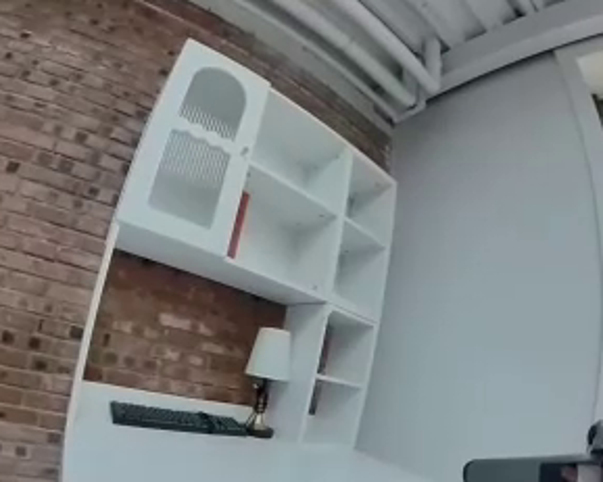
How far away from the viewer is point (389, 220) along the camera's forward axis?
1.400 m

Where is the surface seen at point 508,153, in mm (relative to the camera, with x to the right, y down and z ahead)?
(959, -455, 1460)

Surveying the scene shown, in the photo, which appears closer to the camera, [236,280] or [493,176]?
[236,280]

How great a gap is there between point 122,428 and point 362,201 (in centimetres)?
135.9

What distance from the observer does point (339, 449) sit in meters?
0.983

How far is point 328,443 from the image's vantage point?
1.061 m

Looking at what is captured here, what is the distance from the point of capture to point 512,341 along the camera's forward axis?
3.622ft

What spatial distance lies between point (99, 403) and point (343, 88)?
196.7cm

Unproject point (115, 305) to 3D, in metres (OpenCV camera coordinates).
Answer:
(-0.597, 0.180, 0.900)

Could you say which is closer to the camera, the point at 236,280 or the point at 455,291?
the point at 236,280

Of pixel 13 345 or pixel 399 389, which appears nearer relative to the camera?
pixel 13 345

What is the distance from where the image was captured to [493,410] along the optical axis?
102.2 centimetres

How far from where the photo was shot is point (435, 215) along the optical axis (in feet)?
5.385

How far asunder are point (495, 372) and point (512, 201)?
2.409ft

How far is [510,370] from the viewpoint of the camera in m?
1.054

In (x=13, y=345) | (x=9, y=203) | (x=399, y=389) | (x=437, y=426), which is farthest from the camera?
(x=399, y=389)

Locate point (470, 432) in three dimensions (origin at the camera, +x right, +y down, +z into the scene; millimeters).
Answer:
(698, 688, 1032)

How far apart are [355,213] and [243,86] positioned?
0.774 meters

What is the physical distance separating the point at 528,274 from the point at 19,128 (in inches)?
74.30

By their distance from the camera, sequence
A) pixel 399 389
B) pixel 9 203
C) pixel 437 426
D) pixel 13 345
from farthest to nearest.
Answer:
1. pixel 399 389
2. pixel 437 426
3. pixel 9 203
4. pixel 13 345

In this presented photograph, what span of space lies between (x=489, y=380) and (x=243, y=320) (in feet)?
3.282

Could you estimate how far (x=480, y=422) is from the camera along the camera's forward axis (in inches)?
40.43

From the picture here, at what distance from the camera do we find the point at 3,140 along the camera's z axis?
79.4 centimetres
